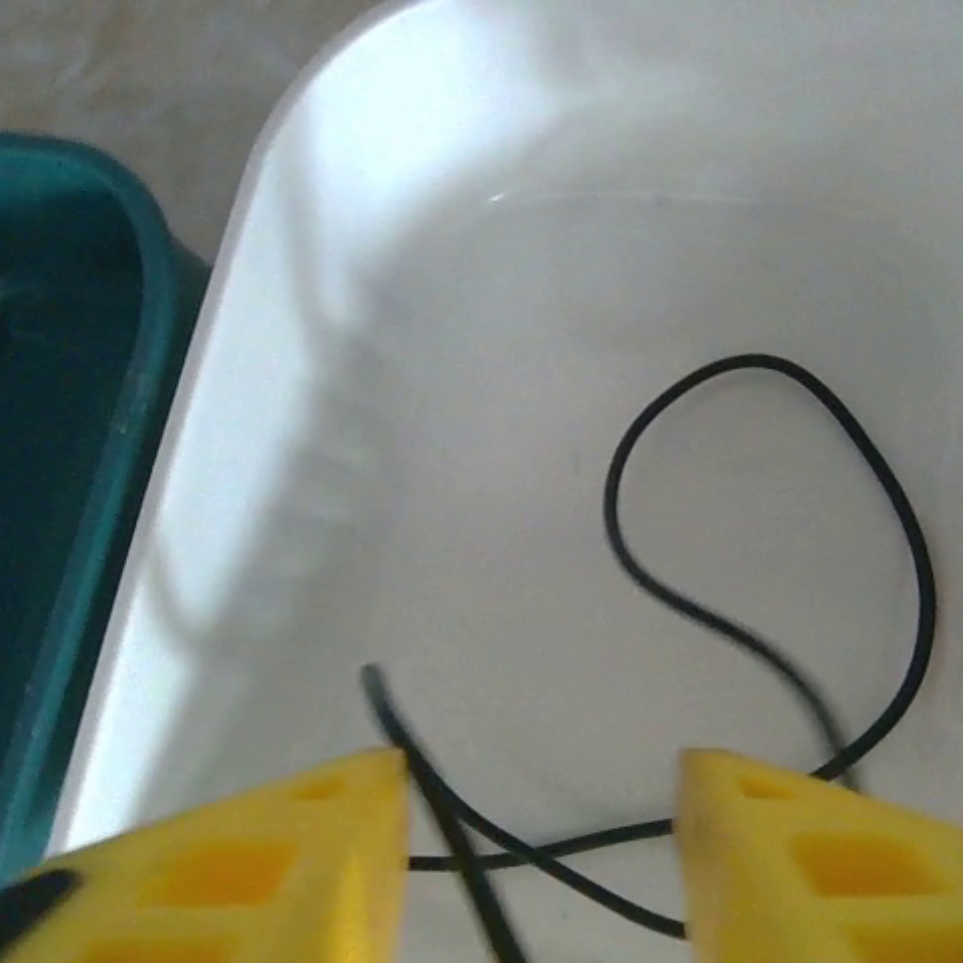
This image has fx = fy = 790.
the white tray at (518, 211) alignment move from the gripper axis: left by 5 millimetres / up by 48 millimetres
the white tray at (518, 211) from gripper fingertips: 160 millimetres
